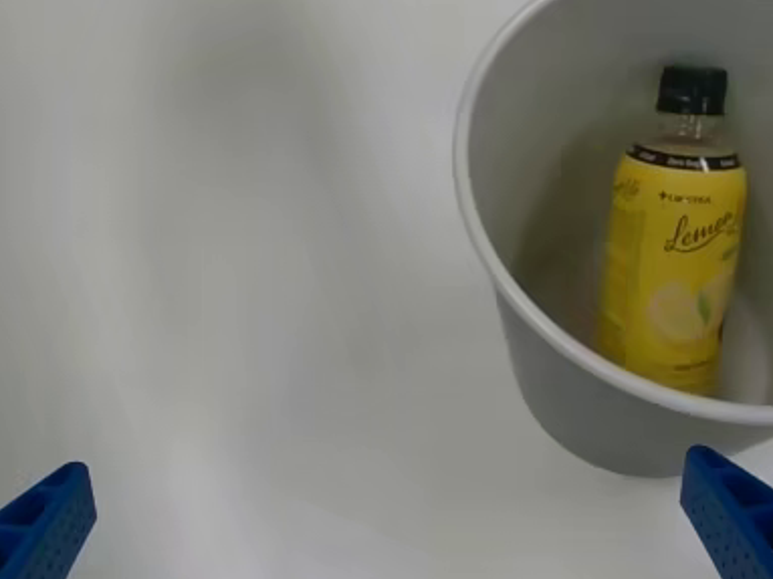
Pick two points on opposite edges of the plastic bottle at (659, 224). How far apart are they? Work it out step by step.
Real size ≈ 6.3 cm
Edge pixels: (610, 217), (741, 236)
Apparent size = √((741 − 610)² + (236 − 217)²) = 132 px
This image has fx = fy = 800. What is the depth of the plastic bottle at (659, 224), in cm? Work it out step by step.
Distance = focal length × real size ÷ apparent size = 800 × 6.3 ÷ 132 = 38.2 cm
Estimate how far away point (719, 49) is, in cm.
37.7
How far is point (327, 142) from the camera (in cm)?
60.1
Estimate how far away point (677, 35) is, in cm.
37.4
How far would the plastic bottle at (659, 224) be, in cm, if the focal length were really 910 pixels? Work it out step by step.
Distance = focal length × real size ÷ apparent size = 910 × 6.3 ÷ 132 = 43.4 cm
